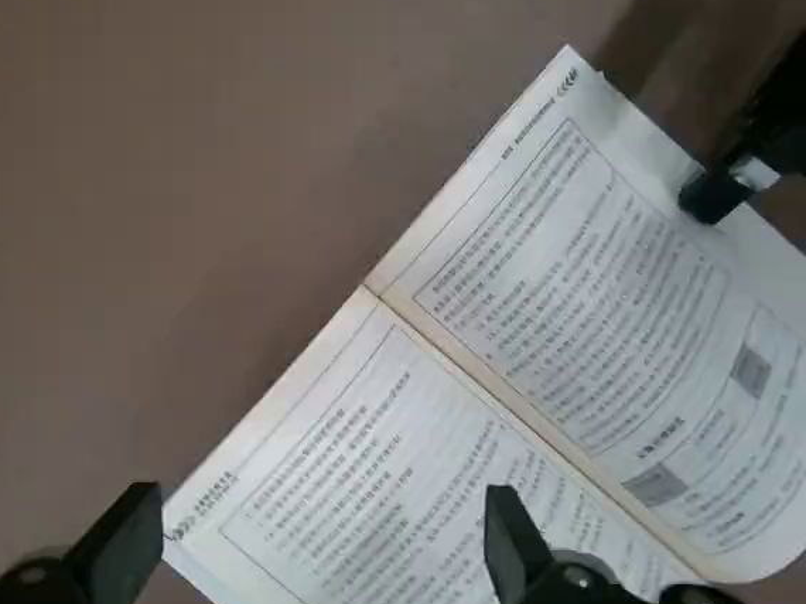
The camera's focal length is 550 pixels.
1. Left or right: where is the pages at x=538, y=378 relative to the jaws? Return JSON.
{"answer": "right"}
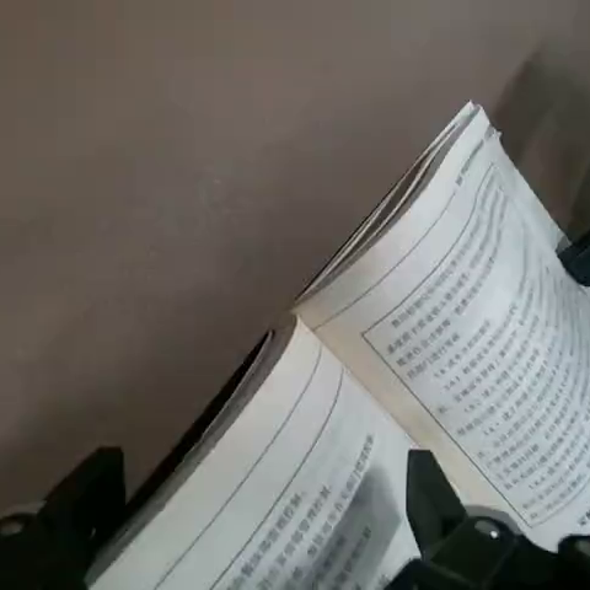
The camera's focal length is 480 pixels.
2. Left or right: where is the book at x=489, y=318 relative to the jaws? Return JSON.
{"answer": "right"}
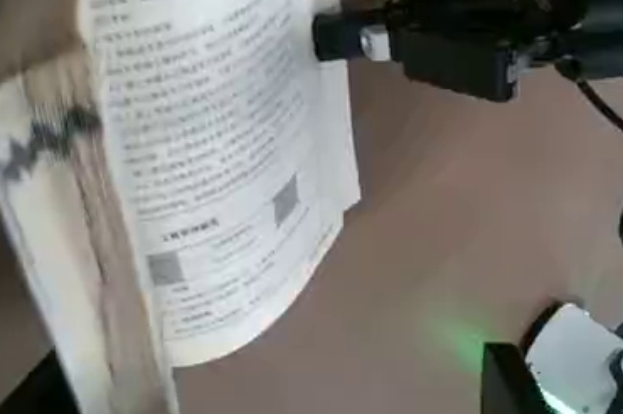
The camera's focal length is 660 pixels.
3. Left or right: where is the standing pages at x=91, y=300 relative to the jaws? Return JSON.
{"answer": "left"}
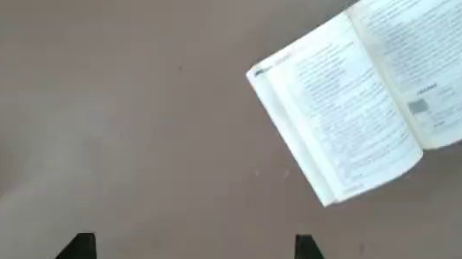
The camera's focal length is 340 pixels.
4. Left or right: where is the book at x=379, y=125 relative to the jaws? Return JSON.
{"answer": "right"}
